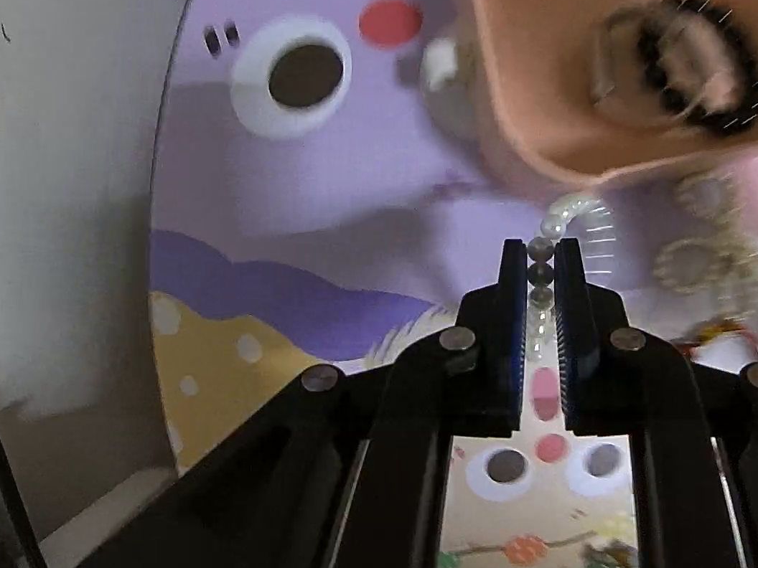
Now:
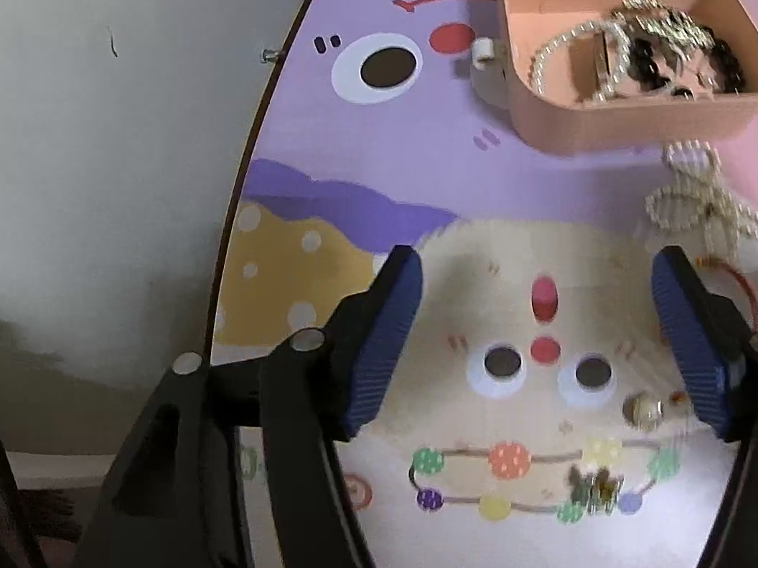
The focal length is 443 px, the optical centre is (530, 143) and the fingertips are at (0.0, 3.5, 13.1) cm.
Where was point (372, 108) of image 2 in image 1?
[293, 144]
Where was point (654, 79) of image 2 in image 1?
[661, 88]
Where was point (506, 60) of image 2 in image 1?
[474, 71]
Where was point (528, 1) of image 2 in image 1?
out of view
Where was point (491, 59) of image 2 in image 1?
[455, 76]
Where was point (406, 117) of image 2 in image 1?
[340, 156]
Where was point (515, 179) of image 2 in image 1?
[495, 245]
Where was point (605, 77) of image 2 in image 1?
[606, 94]
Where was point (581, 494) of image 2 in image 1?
[597, 564]
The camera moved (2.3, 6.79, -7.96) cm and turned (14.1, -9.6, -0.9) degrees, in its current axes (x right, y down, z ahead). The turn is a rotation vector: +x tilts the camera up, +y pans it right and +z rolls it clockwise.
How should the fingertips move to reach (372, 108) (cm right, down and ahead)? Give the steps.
In image 1: (293, 144)
Lens distortion: large, but it has little effect on this depth
With the camera's turn undone = (293, 144) rotated by (-14.1, 9.6, 0.9) degrees = (375, 248)
Parallax in y = 248 - 108 = 140 px
Pixels from centre = 248 - 143 = 105 px
Depth = (focal length * move down - pixels from centre * move ahead) / parallax = (443 * 6.79 - 105 * (-7.96)) / 140 = (3007.97 - (-835.8)) / 140 = 3843.77 / 140 = 27.5 cm
Right of the camera ≈ -10.3 cm
Down from the camera ≈ -2.3 cm
Offset = (right, down, depth) - fingertips = (-10.3, -2.3, 27.5) - (0.0, 3.5, 13.1) = (-10.3, -5.8, 14.4) cm
Between the fingers? no
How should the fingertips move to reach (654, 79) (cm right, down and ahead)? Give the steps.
In image 1: (661, 88)
Lens distortion: small
With the camera's turn undone = (661, 88) rotated by (-14.1, 9.6, 0.9) degrees = (747, 201)
Parallax in y = 201 - 79 = 122 px
Pixels from centre = 201 - 143 = 58 px
Depth = (focal length * move down - pixels from centre * move ahead) / parallax = (443 * 6.79 - 58 * (-7.96)) / 122 = (3007.97 - (-461.68)) / 122 = 3469.65 / 122 = 28.4 cm
Right of the camera ≈ 8.2 cm
Down from the camera ≈ -4.2 cm
Offset = (right, down, depth) - fingertips = (8.2, -4.2, 28.4) - (0.0, 3.5, 13.1) = (8.2, -7.7, 15.3) cm
Between the fingers? no
